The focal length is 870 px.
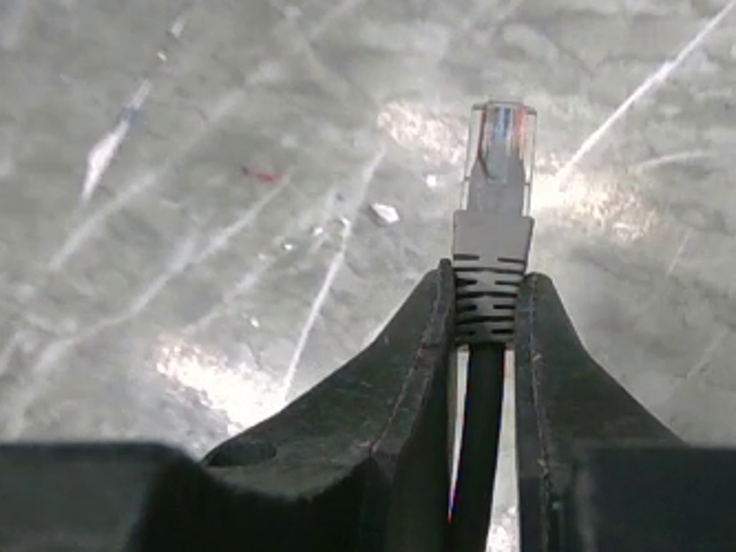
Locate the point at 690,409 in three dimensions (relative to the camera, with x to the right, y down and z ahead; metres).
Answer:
(0.070, 0.030, 0.184)

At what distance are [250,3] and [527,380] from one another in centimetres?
18.3

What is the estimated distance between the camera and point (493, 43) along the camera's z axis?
216 mm

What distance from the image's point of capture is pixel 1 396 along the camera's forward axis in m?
0.257

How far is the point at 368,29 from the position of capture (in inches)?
9.11

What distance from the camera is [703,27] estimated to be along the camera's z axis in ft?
0.641

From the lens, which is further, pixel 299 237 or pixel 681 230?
pixel 299 237

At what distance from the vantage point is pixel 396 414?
0.088 m

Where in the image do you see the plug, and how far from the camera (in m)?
[498,182], 0.143 m

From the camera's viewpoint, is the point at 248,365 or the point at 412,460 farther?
the point at 248,365

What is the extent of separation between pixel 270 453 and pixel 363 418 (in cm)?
1.3

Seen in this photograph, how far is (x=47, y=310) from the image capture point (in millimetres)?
256

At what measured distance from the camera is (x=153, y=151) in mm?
251

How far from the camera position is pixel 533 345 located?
105 mm

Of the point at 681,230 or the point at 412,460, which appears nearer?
the point at 412,460

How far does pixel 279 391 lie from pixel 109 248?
6.6 centimetres

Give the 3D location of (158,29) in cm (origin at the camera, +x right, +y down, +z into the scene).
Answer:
(-6.0, -7.2, 25.9)

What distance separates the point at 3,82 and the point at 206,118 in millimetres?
73
